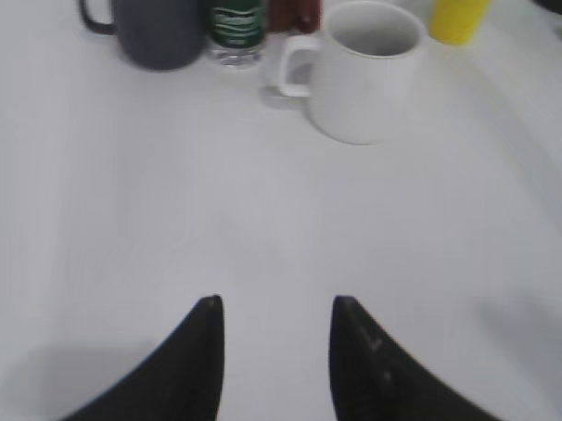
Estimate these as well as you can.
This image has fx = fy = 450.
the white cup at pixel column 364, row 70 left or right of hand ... right
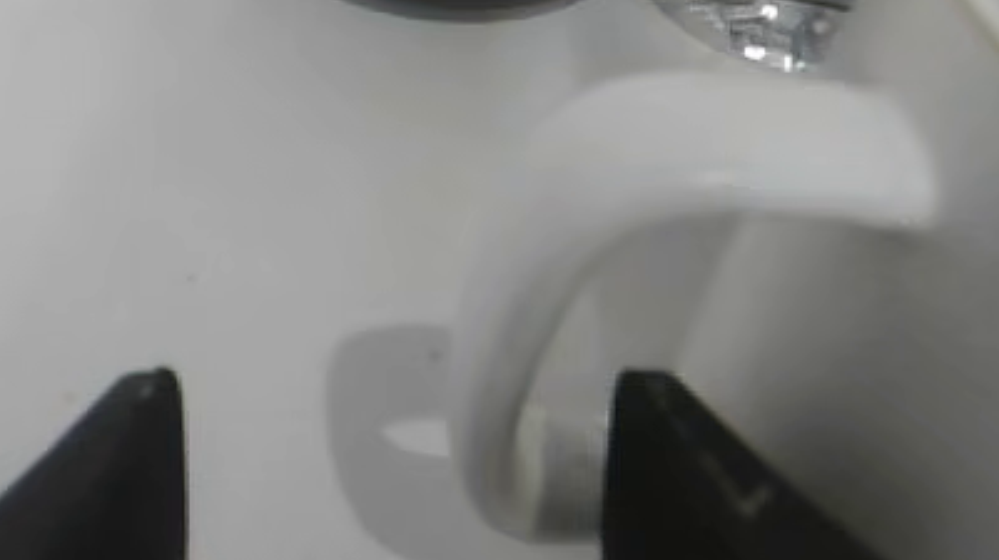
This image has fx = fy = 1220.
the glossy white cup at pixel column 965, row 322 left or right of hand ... right
